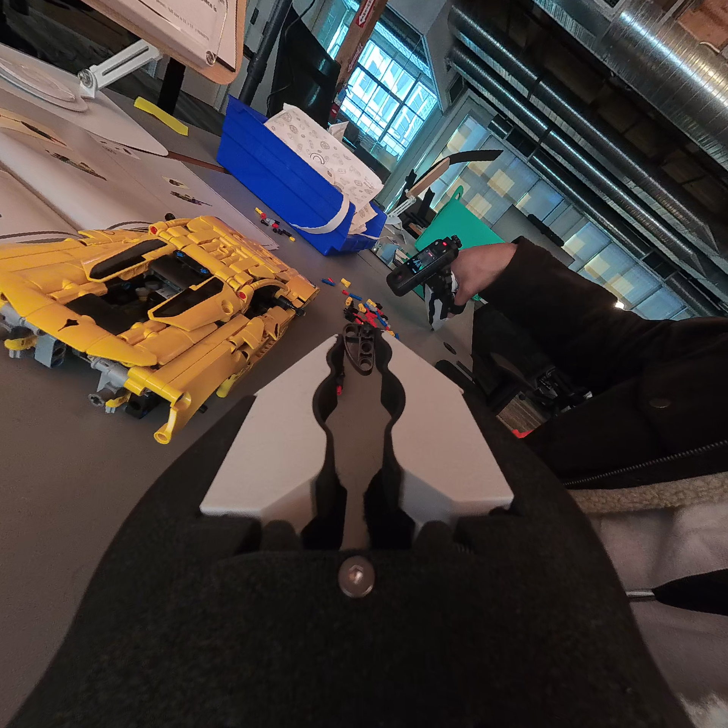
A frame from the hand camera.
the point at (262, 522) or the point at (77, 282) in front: the point at (262, 522)
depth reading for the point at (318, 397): 9.5 centimetres
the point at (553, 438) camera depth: 38.3 centimetres
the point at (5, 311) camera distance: 13.0 centimetres
